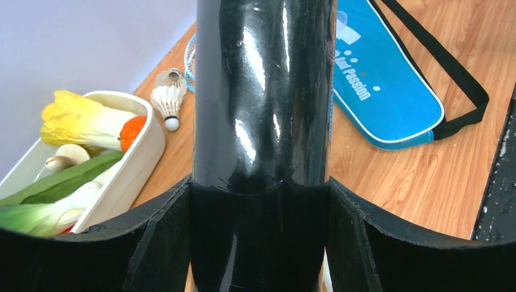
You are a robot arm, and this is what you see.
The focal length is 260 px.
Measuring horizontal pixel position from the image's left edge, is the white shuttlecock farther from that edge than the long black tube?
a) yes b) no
b)
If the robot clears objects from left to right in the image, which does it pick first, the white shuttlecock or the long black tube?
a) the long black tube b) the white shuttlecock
b)
